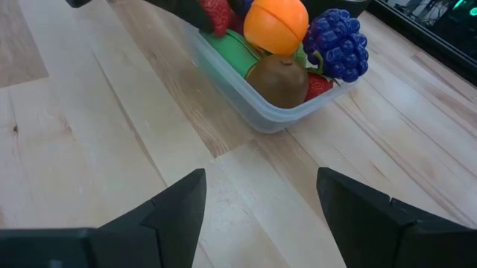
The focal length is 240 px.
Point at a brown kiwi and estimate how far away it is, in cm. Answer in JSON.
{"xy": [277, 77], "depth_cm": 18.5}
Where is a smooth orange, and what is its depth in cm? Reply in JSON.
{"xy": [276, 25], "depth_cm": 18.8}
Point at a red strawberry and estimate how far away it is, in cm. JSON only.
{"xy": [219, 18], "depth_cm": 21.1}
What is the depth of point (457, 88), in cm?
34.5
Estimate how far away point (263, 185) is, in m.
0.20
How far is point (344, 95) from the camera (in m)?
0.29
